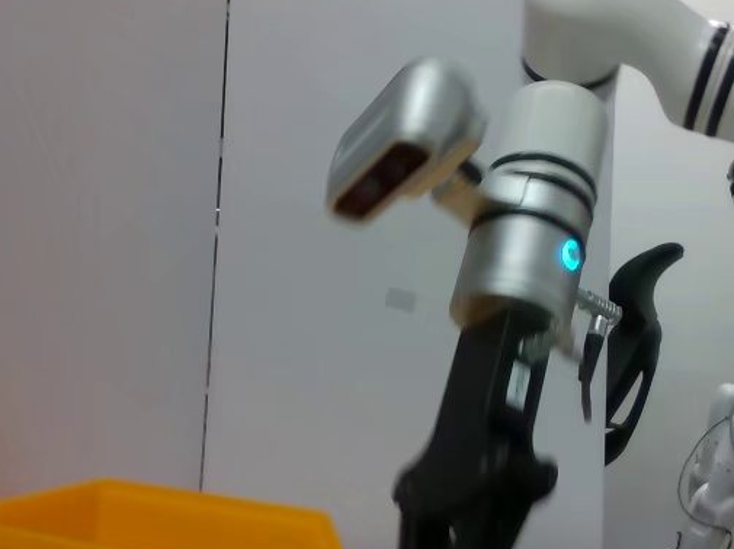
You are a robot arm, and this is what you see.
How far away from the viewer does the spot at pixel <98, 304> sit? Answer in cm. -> 72.2 cm.
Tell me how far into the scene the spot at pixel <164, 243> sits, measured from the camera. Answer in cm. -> 82.0 cm.
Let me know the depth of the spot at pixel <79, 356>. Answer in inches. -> 27.5 in.
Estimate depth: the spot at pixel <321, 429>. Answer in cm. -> 88.7 cm.
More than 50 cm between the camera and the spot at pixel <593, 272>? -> Yes.
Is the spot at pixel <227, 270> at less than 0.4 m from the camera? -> No.
